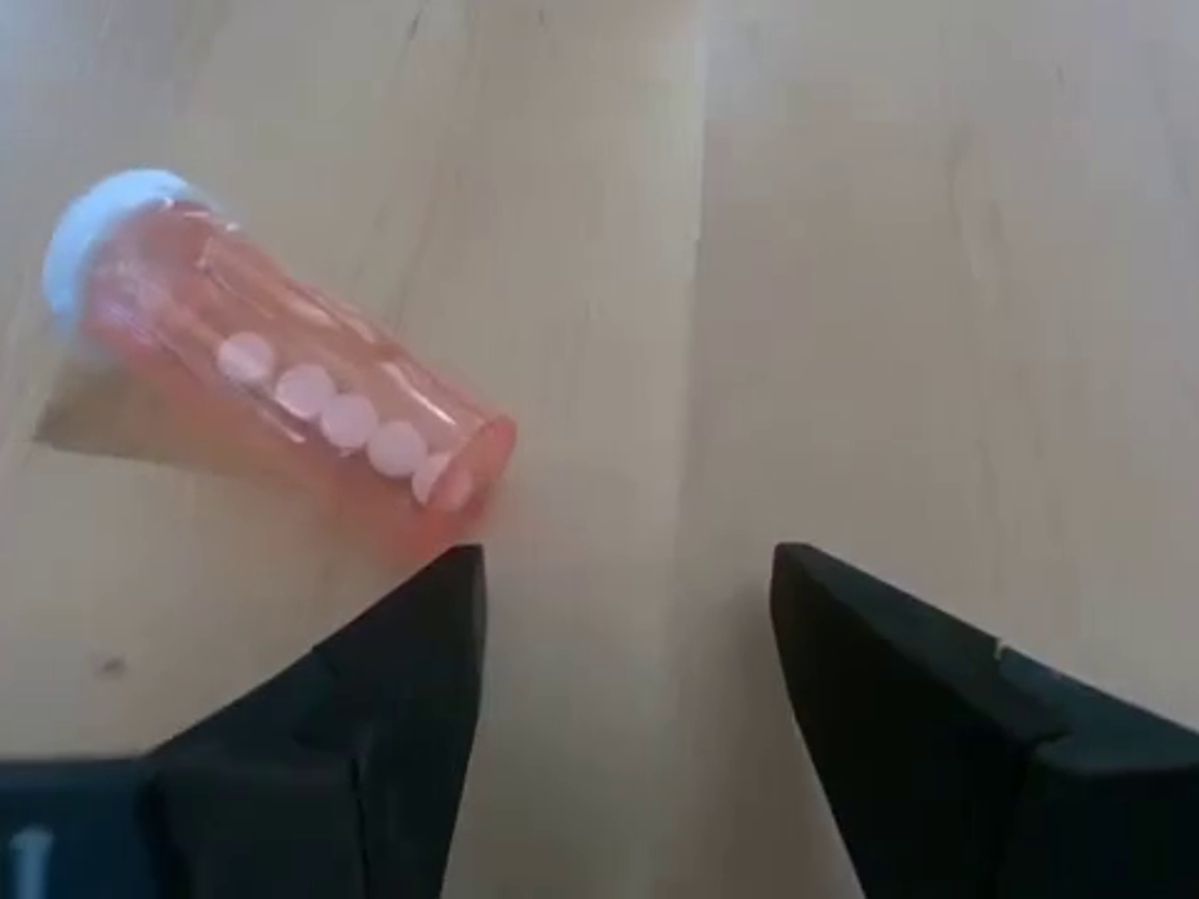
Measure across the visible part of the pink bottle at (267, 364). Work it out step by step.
Physical span ≈ 2.5 cm
Edges: (221, 428), (320, 293)
Span in pixels = √((320 − 221)² + (428 − 293)²) = 167 px
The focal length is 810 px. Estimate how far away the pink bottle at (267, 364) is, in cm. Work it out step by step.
Distance = focal length × physical span / span in pixels = 810 × 2.5 / 167 = 12.1 cm
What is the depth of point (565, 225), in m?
0.144
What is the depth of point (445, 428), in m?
0.122
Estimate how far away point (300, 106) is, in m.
0.152
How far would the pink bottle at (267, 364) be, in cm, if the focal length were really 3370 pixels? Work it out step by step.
Distance = focal length × physical span / span in pixels = 3370 × 2.5 / 167 = 50.4 cm
